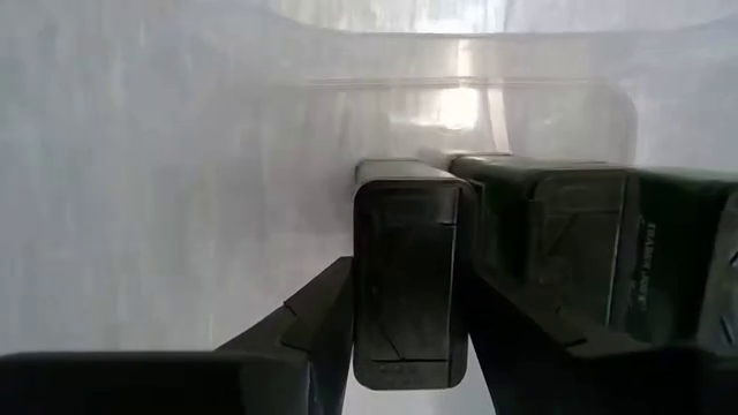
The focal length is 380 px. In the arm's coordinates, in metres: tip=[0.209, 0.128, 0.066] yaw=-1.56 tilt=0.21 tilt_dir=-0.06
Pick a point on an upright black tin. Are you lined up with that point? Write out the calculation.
Upright black tin: at (411, 271)
Spot straight below the gripper: (406, 273)
Offset right in the picture ~ 0.000 m
Offset up in the picture ~ 0.005 m
Picture right, in the arm's axes = (cos(yaw), sin(yaw)) = (cos(-1.56), sin(-1.56)) = (0.011, -1.000)
Picture up, in the arm's axes = (-sin(yaw), cos(yaw)) = (1.000, 0.011)
Move = offset right * picture right + offset up * picture up = 0.000 * (0.011, -1.000) + 0.005 * (1.000, 0.011) = (0.005, 0.000) m
Target = tip + move = (0.209, 0.128) + (0.005, 0.000) = (0.214, 0.128) m
Length of the move = sqrt(0.005**2 + 0.000**2) = 0.005 m
Lined up (within 0.02 m)? 0.005 < 0.02, so yes
